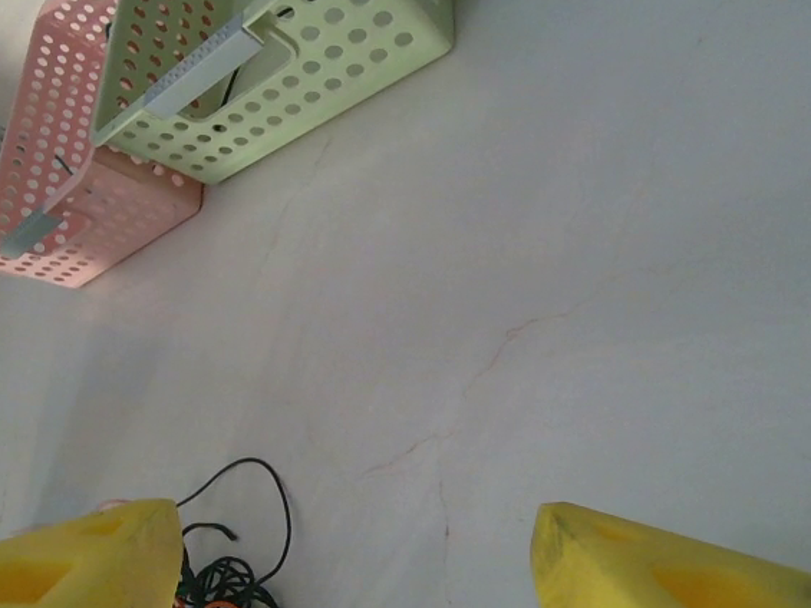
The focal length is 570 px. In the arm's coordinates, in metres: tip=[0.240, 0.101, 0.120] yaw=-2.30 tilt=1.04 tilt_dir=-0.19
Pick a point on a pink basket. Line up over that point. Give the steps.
Pink basket: at (75, 207)
Going straight down, the gripper lands at: (593, 535)
Gap right in the image ≈ -0.274 m
Gap up in the image ≈ 0.200 m
Image right, in the arm's axes = (cos(yaw), sin(yaw)) = (cos(-2.30), sin(-2.30)) = (-0.666, -0.746)
Image up, in the arm's axes = (-sin(yaw), cos(yaw)) = (0.746, -0.666)
Move = gap right × image right + gap up × image up = -0.274 × (-0.666, -0.746) + 0.200 × (0.746, -0.666) = (0.332, 0.071) m
Target = tip + move = (0.240, 0.101) + (0.332, 0.071) = (0.572, 0.172) m
Length of the move = √(0.332² + 0.071²) = 0.340 m
Lined up before the move (within 0.02 m)? 0.340 ≥ 0.02, so no
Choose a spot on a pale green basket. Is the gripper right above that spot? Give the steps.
Pale green basket: at (340, 39)
Going straight down, the gripper lands at: (593, 535)
Gap right in the image ≈ -0.064 m
Gap up in the image ≈ 0.210 m
Image right, in the arm's axes = (cos(yaw), sin(yaw)) = (cos(-2.30), sin(-2.30)) = (-0.666, -0.746)
Image up, in the arm's axes = (-sin(yaw), cos(yaw)) = (0.746, -0.666)
Move = gap right × image right + gap up × image up = -0.064 × (-0.666, -0.746) + 0.210 × (0.746, -0.666) = (0.199, -0.092) m
Target = tip + move = (0.240, 0.101) + (0.199, -0.092) = (0.439, 0.009) m
Length of the move = √(0.199² + (-0.092)²) = 0.219 m
Lined up (within 0.02 m)? 0.219 ≥ 0.02, so no
